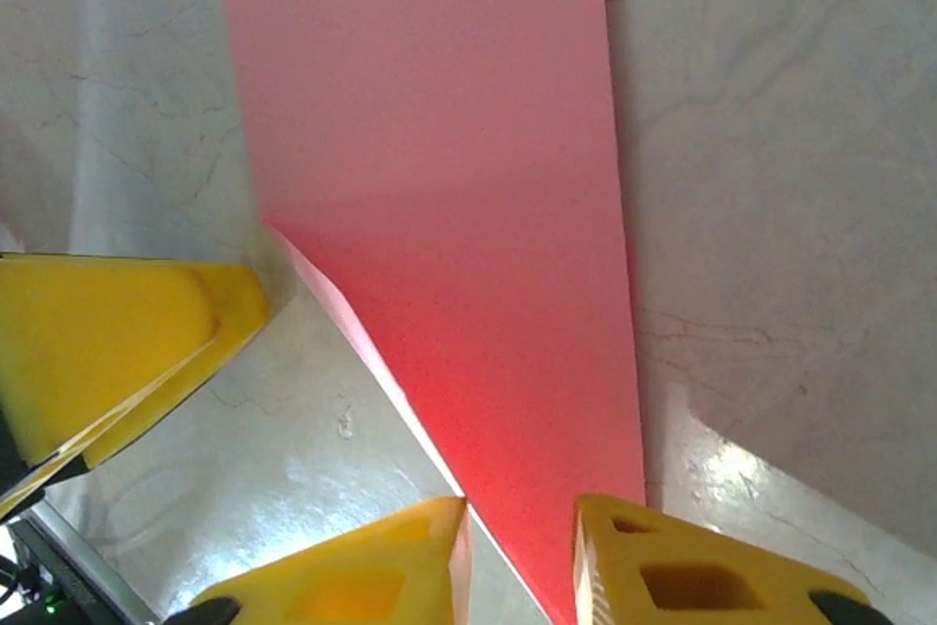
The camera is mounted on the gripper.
**Does reaching the pink paper sheet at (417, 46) mean moving the hand left or right?**
left

